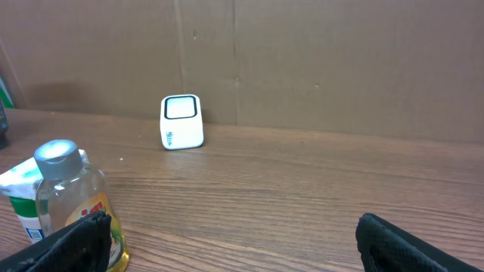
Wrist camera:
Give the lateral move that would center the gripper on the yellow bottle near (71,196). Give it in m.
0.150 m left
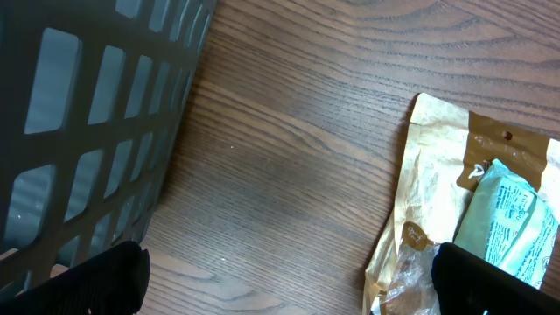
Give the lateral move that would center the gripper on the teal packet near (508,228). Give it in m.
0.156 m right
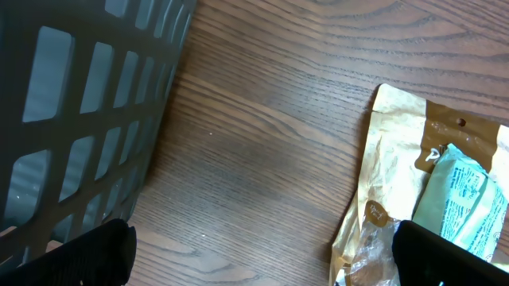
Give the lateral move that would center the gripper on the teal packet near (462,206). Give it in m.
0.157 m right
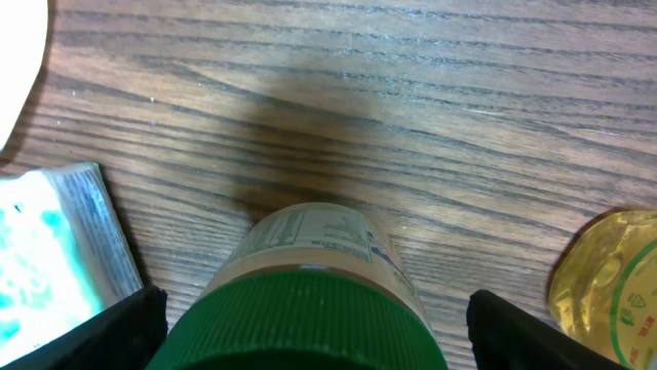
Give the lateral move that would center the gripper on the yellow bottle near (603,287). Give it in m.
0.093 m right
